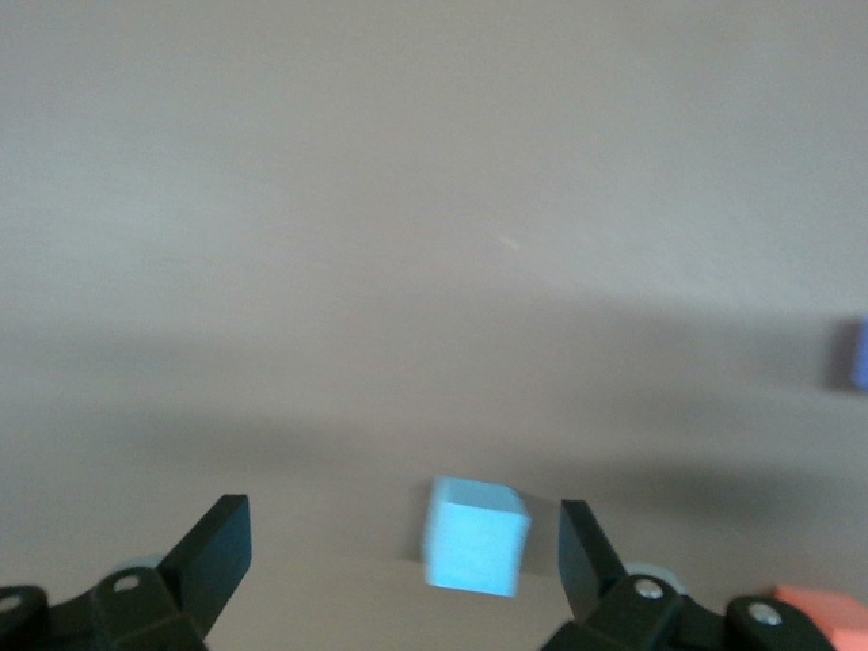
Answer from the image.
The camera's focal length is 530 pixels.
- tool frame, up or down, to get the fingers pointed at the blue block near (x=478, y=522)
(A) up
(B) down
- (B) down
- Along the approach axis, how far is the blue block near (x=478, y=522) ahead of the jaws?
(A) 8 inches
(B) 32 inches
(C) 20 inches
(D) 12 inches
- (A) 8 inches
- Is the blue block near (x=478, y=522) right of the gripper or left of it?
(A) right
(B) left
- (A) right
